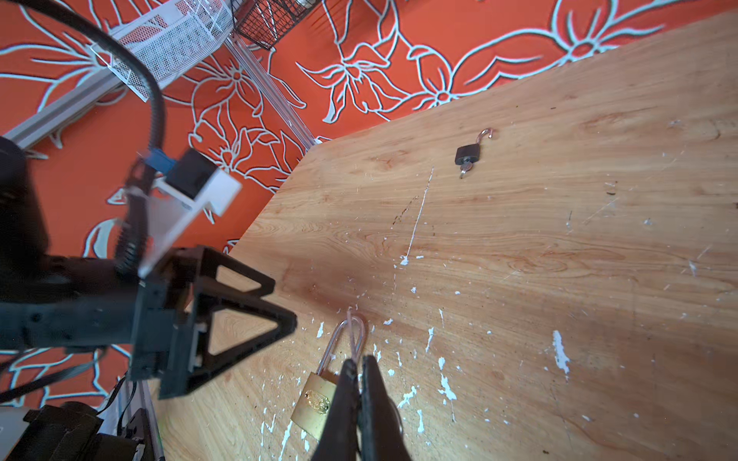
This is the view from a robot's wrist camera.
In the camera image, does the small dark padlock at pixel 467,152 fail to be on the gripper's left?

yes

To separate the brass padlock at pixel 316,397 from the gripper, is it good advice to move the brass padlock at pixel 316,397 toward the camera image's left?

yes

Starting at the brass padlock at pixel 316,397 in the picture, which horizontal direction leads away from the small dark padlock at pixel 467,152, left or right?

left

